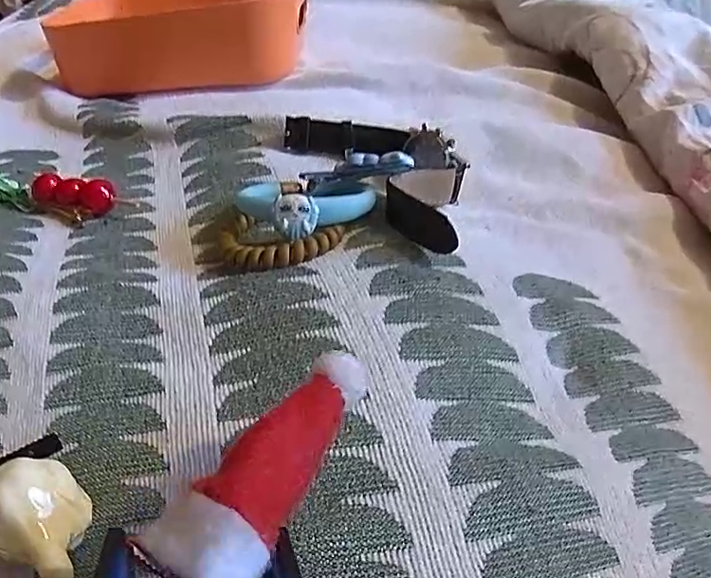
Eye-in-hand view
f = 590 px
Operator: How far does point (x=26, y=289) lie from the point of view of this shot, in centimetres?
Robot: 22.7
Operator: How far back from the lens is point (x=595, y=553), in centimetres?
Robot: 15.1
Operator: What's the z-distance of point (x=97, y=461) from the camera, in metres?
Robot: 0.164
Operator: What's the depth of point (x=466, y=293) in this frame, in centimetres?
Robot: 22.8
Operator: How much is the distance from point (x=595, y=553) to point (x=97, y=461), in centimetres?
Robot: 15.7
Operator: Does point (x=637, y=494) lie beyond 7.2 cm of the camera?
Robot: Yes.
